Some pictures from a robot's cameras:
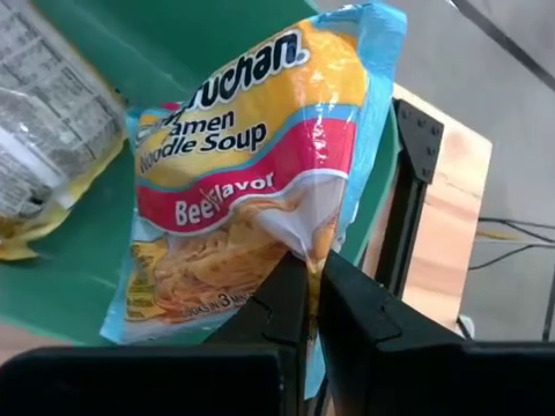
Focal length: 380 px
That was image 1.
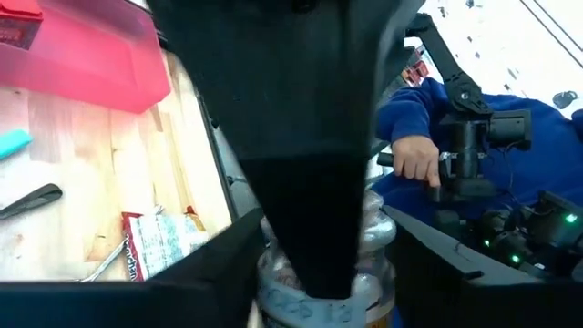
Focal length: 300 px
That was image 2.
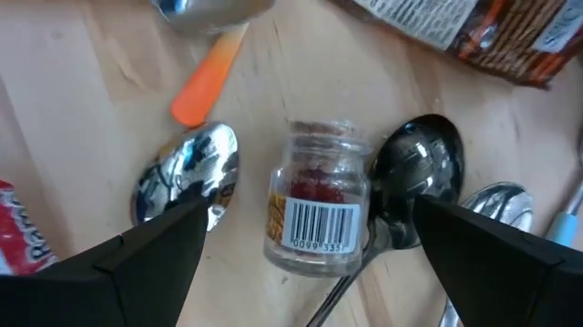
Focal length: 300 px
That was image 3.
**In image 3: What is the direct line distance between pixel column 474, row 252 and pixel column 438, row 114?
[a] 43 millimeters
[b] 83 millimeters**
[b]

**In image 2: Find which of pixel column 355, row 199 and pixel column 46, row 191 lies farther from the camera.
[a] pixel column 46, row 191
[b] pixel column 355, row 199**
[a]

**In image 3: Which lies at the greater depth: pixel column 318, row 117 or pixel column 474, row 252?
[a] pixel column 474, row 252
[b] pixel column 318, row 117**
[b]

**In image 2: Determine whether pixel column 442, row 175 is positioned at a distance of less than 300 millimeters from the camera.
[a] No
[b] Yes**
[a]

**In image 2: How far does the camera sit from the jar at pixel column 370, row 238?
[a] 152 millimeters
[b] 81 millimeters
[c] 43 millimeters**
[b]

